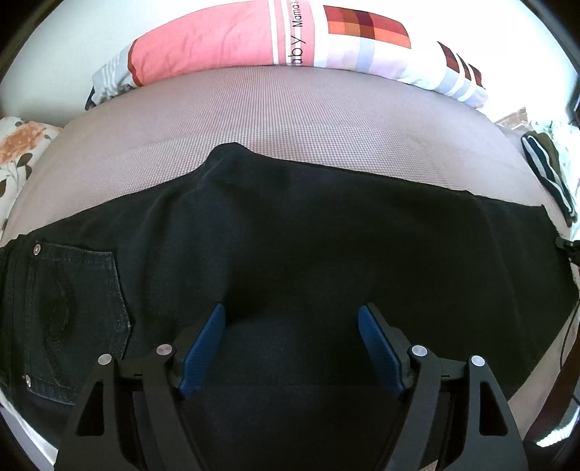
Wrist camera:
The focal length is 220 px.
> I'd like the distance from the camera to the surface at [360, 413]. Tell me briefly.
Approximately 8.2 centimetres.
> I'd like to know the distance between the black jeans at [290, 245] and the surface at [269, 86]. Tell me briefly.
Best guess: 27.6 centimetres.
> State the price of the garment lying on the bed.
Can't tell from the photo
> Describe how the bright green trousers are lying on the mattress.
The trousers on the mattress are black, not green, and they are spread out across it.
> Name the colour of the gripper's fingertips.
Blue
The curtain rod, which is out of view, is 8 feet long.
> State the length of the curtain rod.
The curtain rod is 8 feet long.
